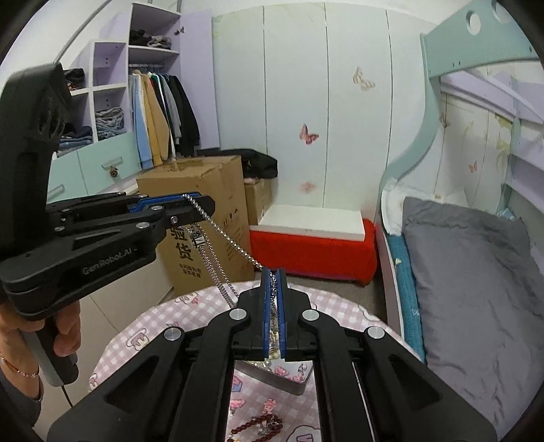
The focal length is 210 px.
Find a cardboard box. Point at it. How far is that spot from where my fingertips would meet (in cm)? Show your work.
Where the fingertips would meet: at (272, 280), depth: about 12.9 cm
Cardboard box: at (259, 192), depth: about 122.4 cm
Ahead = object depth - fingertip depth = 122.4 - 12.9 = 109.5 cm
Right of the fingertips: about -6.8 cm
Down from the fingertips: about -20.8 cm
Straight-line distance = sqrt(ahead^2 + right^2 + down^2) = sqrt(109.5^2 + (-6.8)^2 + (-20.8)^2) = 111.7 cm
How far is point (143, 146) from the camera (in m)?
0.920
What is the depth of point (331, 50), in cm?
90.1
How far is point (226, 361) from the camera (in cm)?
5.5
